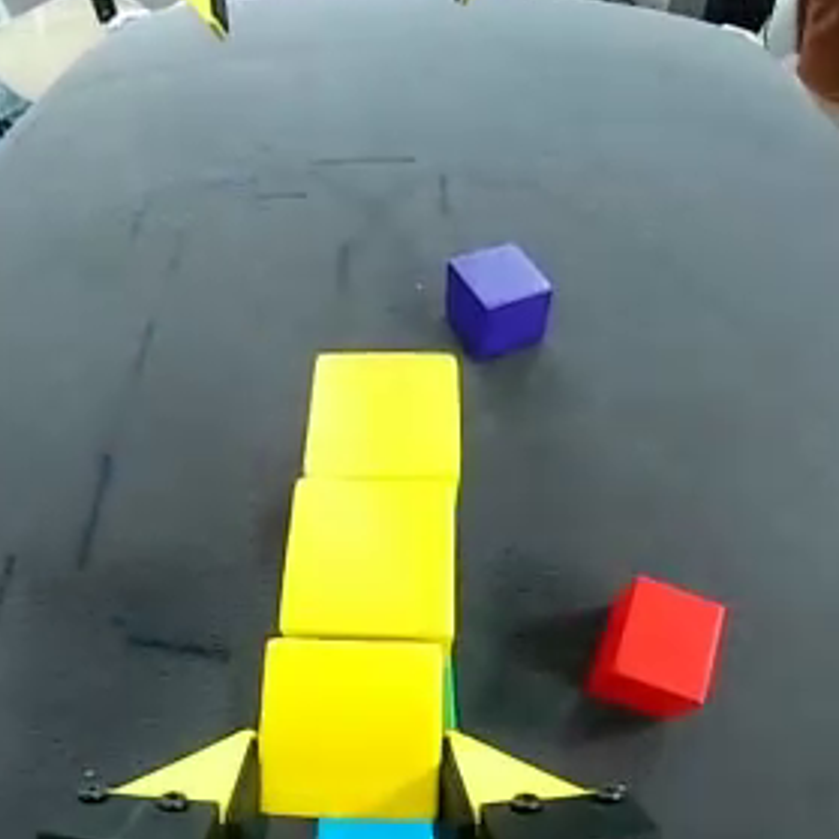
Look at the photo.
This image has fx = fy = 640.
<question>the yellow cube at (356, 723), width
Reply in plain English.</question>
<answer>My estimate is 0.031 m.</answer>
